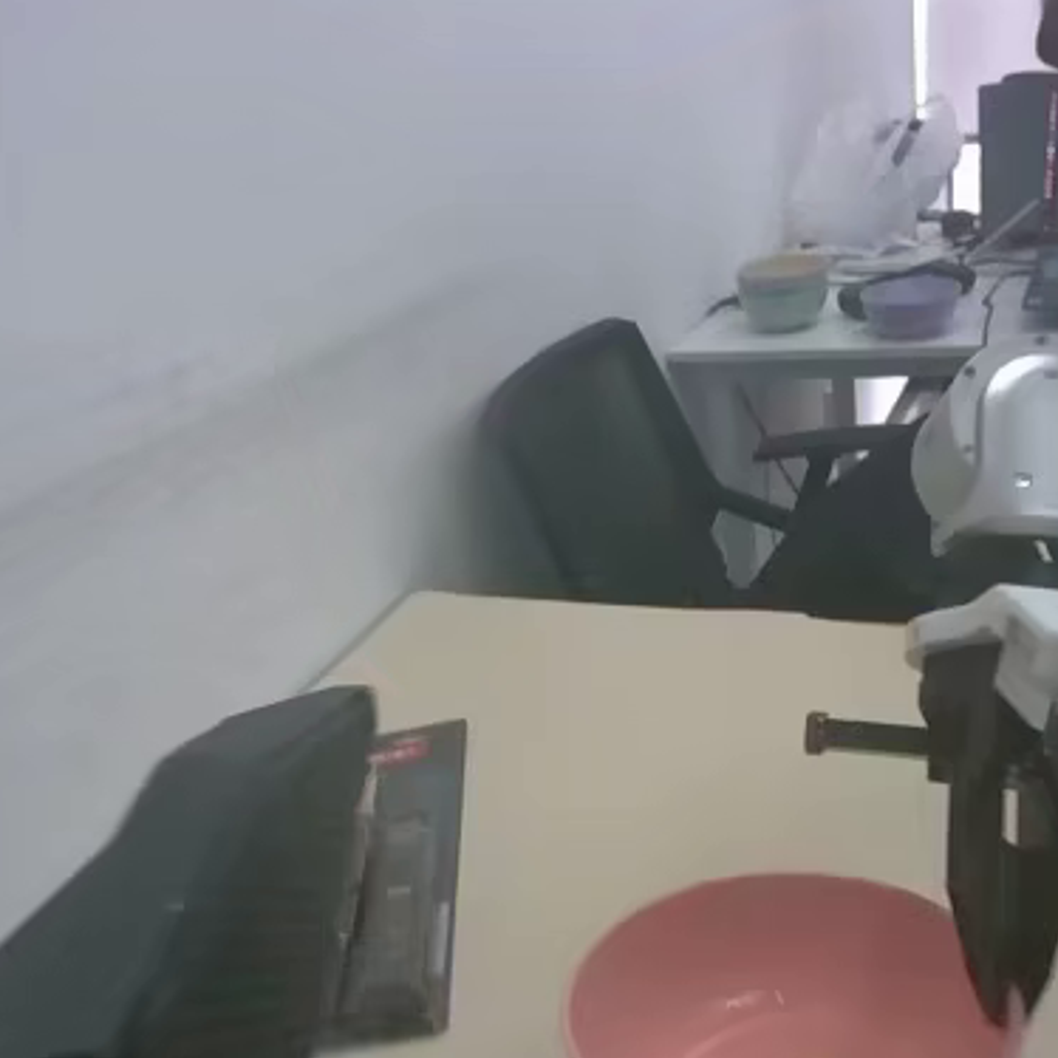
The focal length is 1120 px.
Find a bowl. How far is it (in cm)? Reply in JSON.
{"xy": [739, 983], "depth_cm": 35.6}
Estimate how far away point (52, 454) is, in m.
0.678
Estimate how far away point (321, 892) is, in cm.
8.5
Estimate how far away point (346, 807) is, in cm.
9.4
